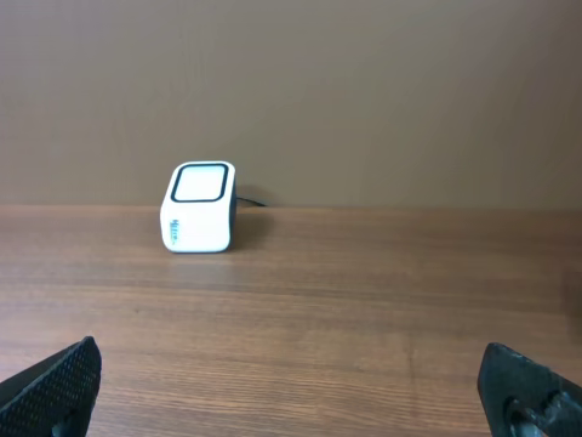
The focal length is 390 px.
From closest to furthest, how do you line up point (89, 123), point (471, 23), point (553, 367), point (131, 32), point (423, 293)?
point (553, 367) → point (423, 293) → point (471, 23) → point (131, 32) → point (89, 123)

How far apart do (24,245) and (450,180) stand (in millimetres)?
634

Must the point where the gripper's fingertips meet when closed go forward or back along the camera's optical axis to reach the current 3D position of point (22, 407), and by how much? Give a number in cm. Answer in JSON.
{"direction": "back", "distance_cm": 2.7}

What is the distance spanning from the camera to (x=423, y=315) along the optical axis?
395mm

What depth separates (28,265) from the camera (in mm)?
505

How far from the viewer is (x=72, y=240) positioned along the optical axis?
0.56 metres

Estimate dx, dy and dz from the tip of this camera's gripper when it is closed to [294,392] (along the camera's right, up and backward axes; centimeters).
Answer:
(0.3, -10.4, -21.9)

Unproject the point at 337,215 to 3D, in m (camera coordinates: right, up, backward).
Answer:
(0.073, 0.005, -0.615)

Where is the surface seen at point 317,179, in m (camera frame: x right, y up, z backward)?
(0.041, 0.063, -0.625)

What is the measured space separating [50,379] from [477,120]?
60.7 centimetres

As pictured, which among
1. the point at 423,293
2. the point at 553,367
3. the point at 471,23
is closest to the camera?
the point at 553,367

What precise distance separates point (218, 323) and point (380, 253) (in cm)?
22.7

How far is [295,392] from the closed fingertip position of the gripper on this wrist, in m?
0.24

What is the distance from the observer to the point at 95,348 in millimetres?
94

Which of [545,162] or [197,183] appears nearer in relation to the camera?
[197,183]

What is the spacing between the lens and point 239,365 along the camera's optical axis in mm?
342

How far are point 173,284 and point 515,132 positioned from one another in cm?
51.6

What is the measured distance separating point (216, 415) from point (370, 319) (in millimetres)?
172

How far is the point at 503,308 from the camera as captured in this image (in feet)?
1.31

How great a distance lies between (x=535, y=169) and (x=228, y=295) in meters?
0.49

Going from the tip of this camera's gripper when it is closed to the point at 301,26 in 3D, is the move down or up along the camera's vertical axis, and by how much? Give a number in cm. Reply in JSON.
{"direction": "up", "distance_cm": 29.5}

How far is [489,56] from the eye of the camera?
1.728ft

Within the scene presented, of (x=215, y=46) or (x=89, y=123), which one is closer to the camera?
(x=215, y=46)

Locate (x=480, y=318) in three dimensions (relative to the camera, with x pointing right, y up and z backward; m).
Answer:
(0.187, -0.099, -0.387)

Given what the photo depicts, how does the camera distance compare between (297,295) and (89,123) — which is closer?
(297,295)

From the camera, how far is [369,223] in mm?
585

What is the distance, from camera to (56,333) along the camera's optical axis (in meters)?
0.39
